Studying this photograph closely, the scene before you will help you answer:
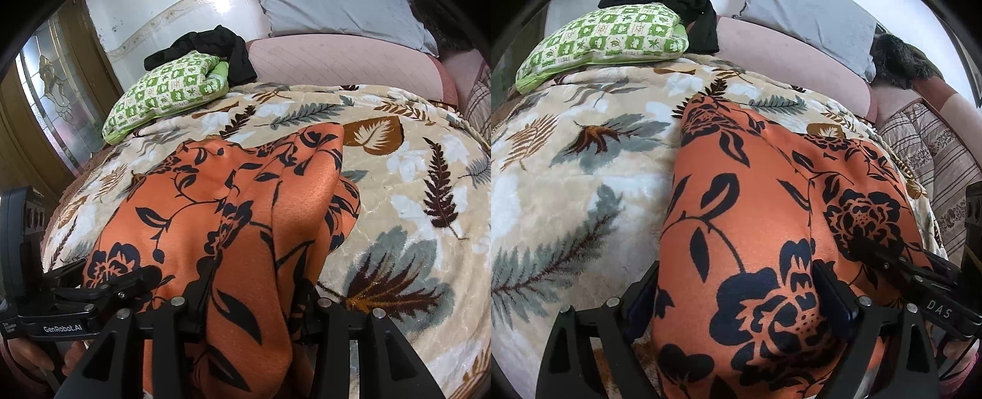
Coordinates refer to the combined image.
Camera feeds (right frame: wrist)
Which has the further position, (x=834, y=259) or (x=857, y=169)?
(x=857, y=169)

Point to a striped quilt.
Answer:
(935, 159)

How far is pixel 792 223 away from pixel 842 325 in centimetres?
5.4

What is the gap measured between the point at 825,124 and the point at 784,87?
0.581 feet

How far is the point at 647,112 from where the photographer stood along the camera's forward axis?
224mm

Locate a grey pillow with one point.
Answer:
(813,24)

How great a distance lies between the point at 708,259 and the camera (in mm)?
66

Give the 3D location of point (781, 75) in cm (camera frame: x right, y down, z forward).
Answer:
(14.1, -41.4, 45.6)

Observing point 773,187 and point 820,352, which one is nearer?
point 820,352

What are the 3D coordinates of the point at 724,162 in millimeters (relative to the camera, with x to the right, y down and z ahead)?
(-6, -25, 94)

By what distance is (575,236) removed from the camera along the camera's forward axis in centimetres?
10.6

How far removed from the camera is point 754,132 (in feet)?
0.482

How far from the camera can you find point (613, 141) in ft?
0.562

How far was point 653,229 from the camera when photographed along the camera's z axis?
13.5cm

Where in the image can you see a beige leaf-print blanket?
[567, 171]

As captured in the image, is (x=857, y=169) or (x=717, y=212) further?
(x=857, y=169)

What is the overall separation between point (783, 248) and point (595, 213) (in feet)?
0.469

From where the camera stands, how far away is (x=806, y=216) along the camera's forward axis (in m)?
0.101

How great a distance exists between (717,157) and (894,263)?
13.2 cm

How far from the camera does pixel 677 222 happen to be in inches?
3.09

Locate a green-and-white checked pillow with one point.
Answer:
[604, 40]
